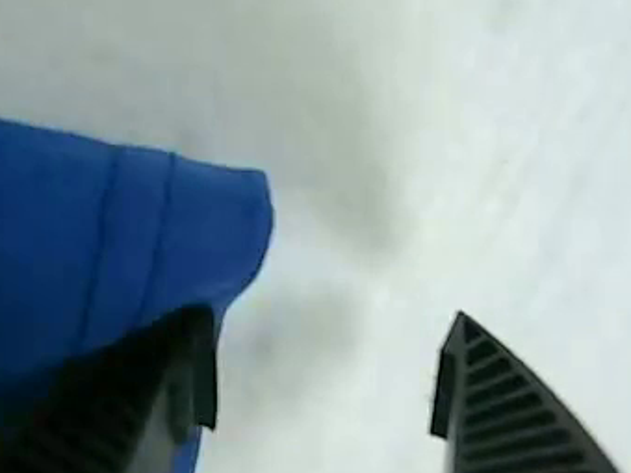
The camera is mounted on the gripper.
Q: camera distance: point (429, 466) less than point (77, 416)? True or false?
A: False.
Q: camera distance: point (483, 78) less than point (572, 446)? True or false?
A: False.
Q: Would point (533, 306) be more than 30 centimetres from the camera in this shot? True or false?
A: False.
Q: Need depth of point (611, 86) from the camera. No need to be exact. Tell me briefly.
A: Maybe 13 centimetres.
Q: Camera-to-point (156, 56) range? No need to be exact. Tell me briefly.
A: 13 centimetres from the camera.
